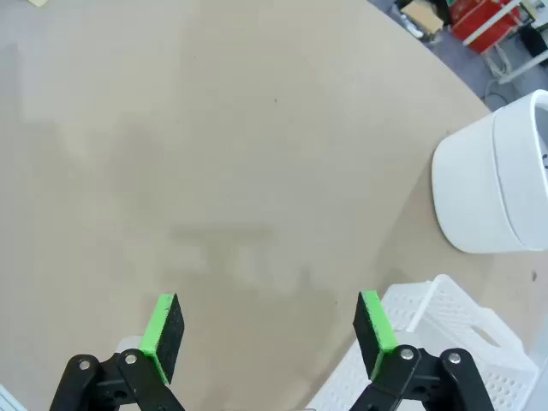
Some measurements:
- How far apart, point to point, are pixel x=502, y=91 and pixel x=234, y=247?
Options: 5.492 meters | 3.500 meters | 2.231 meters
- 2.231 meters
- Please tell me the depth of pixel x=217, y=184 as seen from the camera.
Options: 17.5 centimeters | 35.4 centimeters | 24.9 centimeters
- 24.9 centimeters
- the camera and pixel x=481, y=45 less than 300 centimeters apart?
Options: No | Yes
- Yes
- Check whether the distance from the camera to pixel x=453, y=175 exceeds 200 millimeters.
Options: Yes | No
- Yes
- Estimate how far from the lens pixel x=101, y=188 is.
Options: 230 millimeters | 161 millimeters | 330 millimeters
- 230 millimeters
